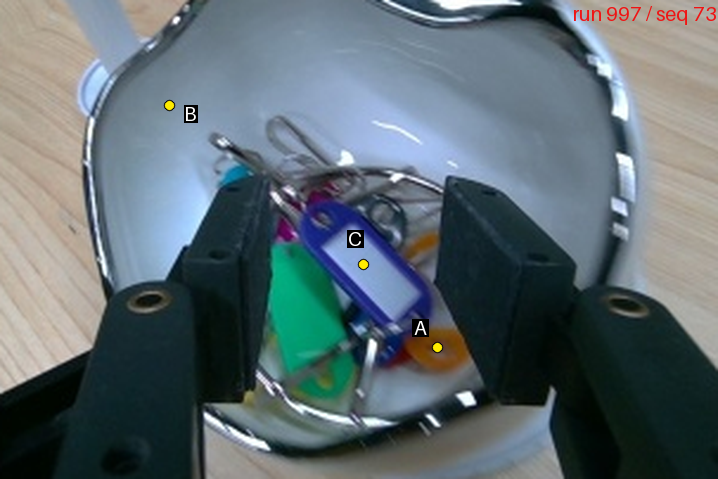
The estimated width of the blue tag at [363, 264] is 0.7in.
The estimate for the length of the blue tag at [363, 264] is 1.8in.
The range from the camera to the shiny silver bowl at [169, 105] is 6.1in.
